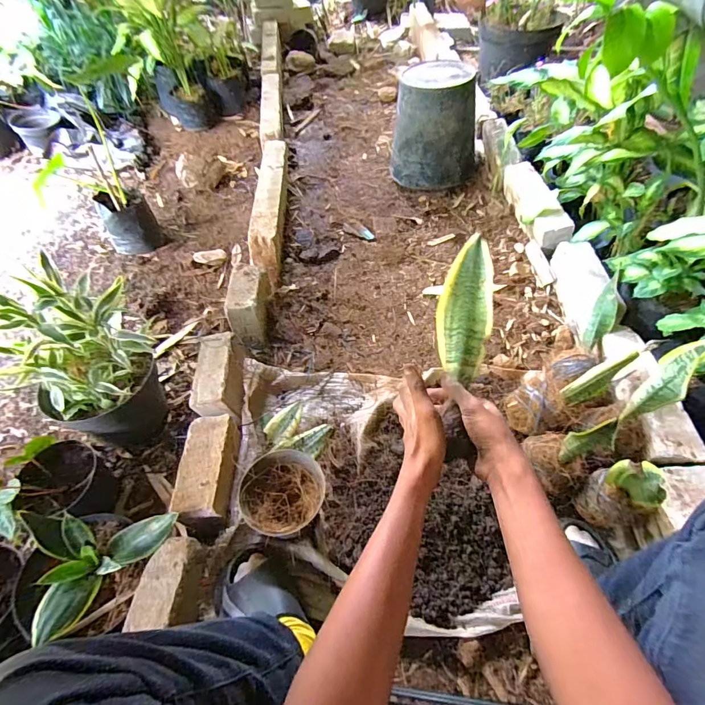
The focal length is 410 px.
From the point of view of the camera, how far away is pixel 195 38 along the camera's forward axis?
172.6 centimetres

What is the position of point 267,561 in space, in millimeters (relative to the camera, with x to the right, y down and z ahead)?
(-143, 350, 684)

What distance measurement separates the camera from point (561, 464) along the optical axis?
70.9cm

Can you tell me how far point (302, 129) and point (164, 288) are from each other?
1079mm

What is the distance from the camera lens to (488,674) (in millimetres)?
619

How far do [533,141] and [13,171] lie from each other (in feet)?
6.211

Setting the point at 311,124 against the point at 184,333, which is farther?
the point at 311,124

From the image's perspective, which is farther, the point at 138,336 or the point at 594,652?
the point at 138,336

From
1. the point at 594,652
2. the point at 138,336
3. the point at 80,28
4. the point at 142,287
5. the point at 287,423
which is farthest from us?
the point at 80,28

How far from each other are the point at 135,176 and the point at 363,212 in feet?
2.995

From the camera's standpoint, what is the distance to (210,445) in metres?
0.743

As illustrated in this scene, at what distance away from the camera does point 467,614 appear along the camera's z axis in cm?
65.9

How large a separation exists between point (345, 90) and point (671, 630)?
229.0 cm

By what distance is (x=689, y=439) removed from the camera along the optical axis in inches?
27.78

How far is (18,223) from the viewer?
1.391 m

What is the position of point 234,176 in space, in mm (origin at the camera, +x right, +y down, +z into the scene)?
(-471, -700, 1626)

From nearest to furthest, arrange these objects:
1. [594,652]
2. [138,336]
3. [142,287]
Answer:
[594,652]
[138,336]
[142,287]

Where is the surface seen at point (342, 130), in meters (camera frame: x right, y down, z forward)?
(-0.045, -0.991, 1.822)

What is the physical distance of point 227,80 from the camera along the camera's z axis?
193.1 centimetres

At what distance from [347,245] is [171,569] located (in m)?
1.018

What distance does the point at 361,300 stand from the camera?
3.841 feet

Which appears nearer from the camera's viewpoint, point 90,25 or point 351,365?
point 351,365

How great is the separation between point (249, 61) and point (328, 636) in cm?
267.4
